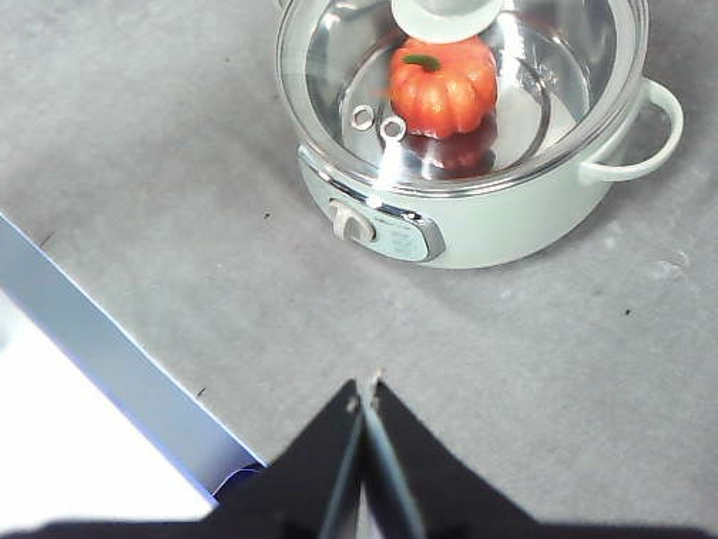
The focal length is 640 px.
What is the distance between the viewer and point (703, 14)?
54.7 centimetres

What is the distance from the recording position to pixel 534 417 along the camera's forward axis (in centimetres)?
45.4

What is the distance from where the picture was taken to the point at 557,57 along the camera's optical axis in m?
0.493

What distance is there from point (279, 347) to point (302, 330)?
2.3 centimetres

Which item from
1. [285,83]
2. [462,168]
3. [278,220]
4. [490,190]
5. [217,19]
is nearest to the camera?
[490,190]

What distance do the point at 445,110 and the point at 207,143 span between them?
254 mm

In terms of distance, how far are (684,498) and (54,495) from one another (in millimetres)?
452

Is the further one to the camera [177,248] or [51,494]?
[177,248]

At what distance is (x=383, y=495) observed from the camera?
0.329 ft

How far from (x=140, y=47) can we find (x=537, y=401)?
52.1 cm

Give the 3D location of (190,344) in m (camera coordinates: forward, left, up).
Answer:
(0.530, 0.139, -0.062)

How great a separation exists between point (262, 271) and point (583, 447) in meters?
0.283

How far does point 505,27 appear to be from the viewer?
1.651 feet

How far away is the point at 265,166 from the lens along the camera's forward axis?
22.88 inches

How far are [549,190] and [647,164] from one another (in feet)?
0.186

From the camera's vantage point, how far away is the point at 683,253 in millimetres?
476

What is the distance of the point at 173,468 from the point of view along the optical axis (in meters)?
0.489

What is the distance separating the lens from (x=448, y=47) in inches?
17.25

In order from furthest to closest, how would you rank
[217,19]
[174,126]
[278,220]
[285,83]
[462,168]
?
[217,19]
[174,126]
[278,220]
[462,168]
[285,83]

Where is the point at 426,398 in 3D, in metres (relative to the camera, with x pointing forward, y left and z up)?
(0.475, -0.050, -0.096)

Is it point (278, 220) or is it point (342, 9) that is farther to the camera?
point (278, 220)

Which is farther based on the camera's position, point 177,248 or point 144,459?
point 177,248

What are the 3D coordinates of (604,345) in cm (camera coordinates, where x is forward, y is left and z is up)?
(46.3, -17.7, -5.5)
